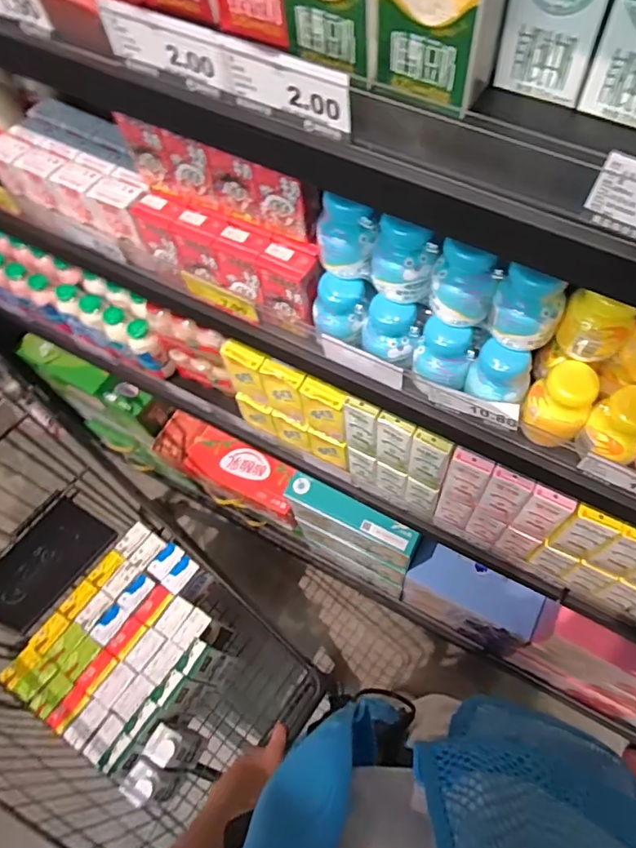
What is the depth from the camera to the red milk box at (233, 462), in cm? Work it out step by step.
Edges: (153, 447), (293, 518)
True size across the view ≈ 34.7 cm
Size in pixels = √((293 − 153)² + (518 − 447)²) = 157 px
Focal length ≈ 510 px
Depth = focal length × true size ÷ size in pixels = 510 × 34.7 ÷ 157 = 112.7 cm
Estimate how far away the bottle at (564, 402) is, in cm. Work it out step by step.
Edges: (580, 361), (539, 445)
True size across the view ≈ 8.4 cm
Size in pixels = √((580 − 539)² + (445 − 361)²) = 93 px
Depth = focal length × true size ÷ size in pixels = 510 × 8.4 ÷ 93 = 46.1 cm
